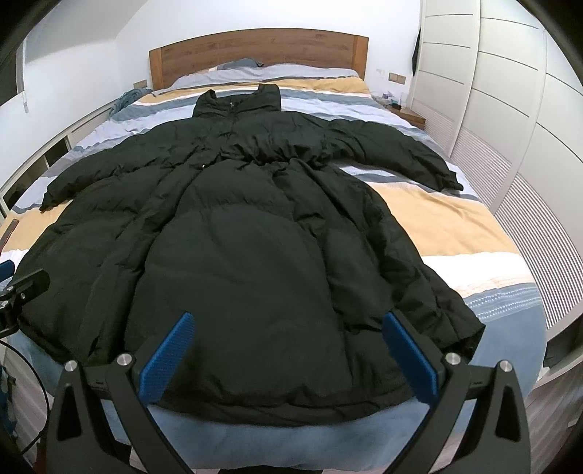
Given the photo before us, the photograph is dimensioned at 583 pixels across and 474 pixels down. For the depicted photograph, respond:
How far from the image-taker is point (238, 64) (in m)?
1.27

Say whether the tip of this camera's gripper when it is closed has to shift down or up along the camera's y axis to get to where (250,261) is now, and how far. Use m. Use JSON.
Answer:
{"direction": "up", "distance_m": 0.024}

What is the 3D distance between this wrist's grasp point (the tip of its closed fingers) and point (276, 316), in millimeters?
21

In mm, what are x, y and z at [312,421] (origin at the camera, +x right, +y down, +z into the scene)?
(18, 128, 125)

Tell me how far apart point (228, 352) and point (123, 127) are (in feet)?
3.88

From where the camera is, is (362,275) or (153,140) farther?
(153,140)

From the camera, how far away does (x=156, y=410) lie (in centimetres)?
13.5

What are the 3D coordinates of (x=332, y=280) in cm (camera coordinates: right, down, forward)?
(3.6, 2.9, 18.1)

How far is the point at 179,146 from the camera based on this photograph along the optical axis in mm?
387

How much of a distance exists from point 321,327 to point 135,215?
247 mm

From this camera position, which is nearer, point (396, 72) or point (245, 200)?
point (245, 200)

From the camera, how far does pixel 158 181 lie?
0.27 m

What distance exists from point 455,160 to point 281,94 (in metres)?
1.17

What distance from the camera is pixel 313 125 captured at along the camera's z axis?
18.96 inches

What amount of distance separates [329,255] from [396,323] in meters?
0.11

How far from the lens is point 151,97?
1.15m

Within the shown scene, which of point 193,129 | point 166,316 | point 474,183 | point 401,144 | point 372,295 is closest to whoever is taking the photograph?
point 166,316

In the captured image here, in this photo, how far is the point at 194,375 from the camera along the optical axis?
0.376ft

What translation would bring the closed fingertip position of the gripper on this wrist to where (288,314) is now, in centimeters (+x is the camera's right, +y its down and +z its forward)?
(0.0, 1.0, 1.9)

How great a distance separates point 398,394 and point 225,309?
0.14m

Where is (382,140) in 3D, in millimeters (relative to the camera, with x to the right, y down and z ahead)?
(202, -223, 411)

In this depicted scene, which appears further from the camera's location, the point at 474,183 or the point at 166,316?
the point at 474,183

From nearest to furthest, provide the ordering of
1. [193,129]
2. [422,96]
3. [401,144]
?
[401,144] → [193,129] → [422,96]

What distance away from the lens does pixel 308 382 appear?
0.388 ft

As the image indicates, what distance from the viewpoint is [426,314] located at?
140 millimetres

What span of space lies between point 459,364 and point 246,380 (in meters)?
0.11

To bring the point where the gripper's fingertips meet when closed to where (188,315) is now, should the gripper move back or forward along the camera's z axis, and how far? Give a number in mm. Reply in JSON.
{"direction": "back", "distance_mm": 25}
